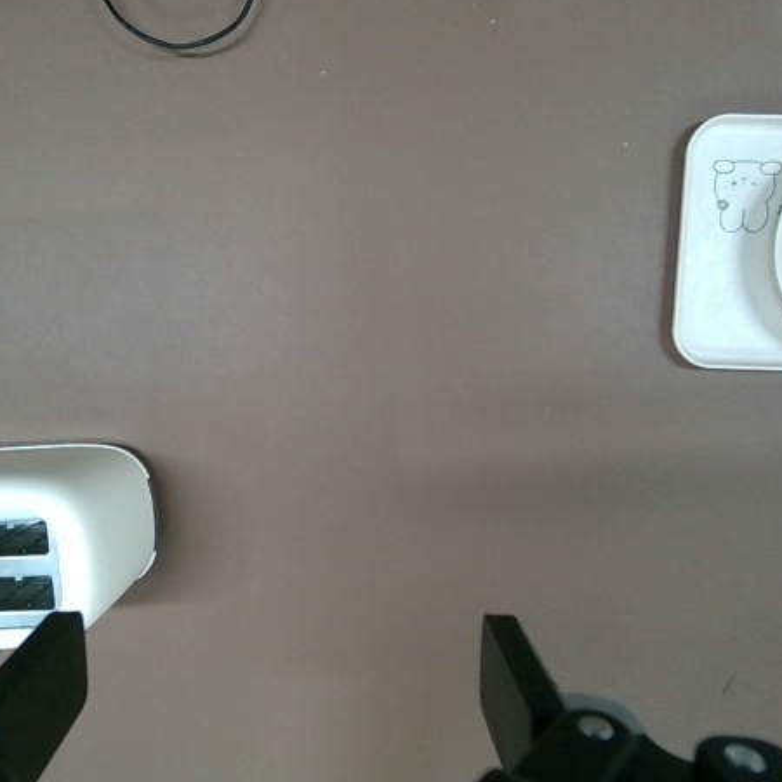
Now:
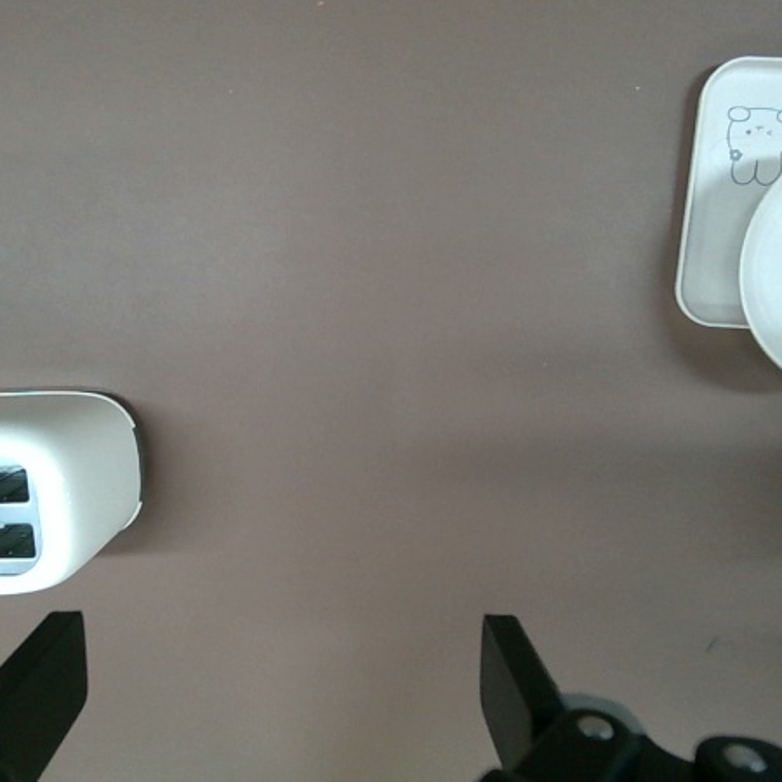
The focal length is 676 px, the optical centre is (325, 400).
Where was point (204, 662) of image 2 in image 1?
[218, 713]
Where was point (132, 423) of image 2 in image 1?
[147, 473]
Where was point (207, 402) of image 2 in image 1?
[220, 451]
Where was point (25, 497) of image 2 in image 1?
[44, 549]
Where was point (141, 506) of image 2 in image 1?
[156, 556]
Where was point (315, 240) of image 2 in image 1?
[322, 293]
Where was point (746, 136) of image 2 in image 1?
[732, 187]
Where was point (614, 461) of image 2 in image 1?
[621, 502]
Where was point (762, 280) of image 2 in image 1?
[755, 323]
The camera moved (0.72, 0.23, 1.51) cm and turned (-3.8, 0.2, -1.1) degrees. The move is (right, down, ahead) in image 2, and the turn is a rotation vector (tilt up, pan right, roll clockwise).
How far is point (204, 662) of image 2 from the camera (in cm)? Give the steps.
Same point in image 1: (218, 713)
Lens distortion: small
Corrected for the turn = (218, 713) rotated by (3.8, -0.2, 1.1) degrees = (213, 658)
Parallax in x = 213 - 204 = 9 px, too small to triangulate
Depth by eye: about 65.8 cm
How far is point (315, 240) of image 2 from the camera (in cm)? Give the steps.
Same point in image 1: (322, 293)
Lens distortion: small
Corrected for the turn = (322, 293) rotated by (3.8, -0.2, 1.1) degrees = (322, 246)
Parallax in x = 322 - 315 = 7 px, too small to triangulate
Depth by eye: about 59.6 cm
